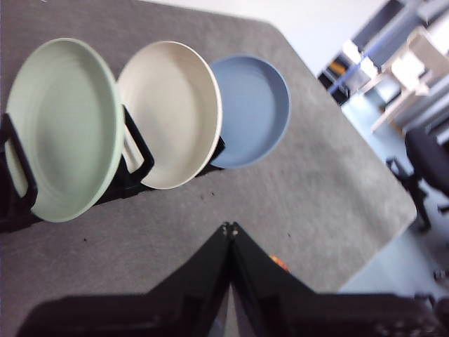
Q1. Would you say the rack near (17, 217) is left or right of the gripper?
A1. Left.

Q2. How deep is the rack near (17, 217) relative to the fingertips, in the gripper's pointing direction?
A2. 8.7 inches.

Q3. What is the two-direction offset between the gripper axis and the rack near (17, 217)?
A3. Left: 9.6 inches and down: 4.3 inches.

